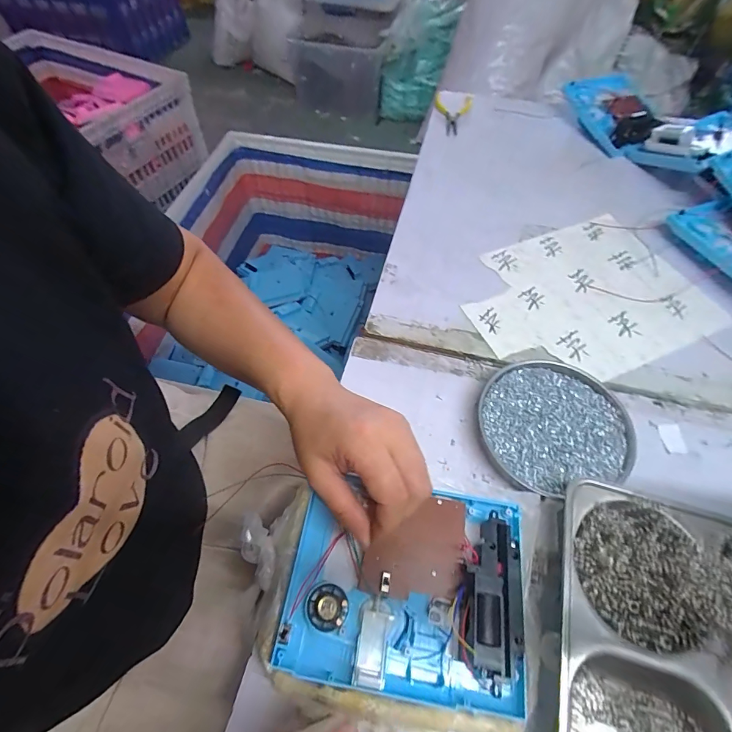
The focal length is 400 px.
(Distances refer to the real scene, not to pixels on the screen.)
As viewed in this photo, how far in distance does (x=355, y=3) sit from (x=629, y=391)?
2.27 meters

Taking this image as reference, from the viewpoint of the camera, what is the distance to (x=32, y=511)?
169 mm

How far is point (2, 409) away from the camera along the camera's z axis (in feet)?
0.55

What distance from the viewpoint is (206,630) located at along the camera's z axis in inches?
14.08

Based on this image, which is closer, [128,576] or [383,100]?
[128,576]

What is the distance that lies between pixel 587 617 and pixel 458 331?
0.28 m

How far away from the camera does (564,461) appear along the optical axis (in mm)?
362

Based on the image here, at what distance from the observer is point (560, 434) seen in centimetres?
37.6

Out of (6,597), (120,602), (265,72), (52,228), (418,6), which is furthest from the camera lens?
(265,72)

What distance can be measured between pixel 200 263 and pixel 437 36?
1984 millimetres

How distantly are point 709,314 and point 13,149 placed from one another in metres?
0.62

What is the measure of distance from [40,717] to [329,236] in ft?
4.25

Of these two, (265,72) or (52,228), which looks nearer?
(52,228)

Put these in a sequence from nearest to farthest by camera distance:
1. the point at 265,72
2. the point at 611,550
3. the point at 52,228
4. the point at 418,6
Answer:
the point at 52,228 < the point at 611,550 < the point at 418,6 < the point at 265,72

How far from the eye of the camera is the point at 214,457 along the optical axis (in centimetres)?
45.4

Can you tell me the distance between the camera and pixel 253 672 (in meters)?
0.29

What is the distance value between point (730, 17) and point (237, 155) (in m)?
1.70

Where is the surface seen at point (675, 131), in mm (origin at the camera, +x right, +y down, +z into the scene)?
(441, -334, 566)

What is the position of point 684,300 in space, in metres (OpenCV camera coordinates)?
(0.376, -0.077, 0.469)

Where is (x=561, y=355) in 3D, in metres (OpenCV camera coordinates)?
(0.208, -0.011, 0.423)

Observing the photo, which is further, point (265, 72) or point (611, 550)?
point (265, 72)

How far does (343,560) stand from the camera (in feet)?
0.98

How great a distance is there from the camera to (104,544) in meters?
0.23
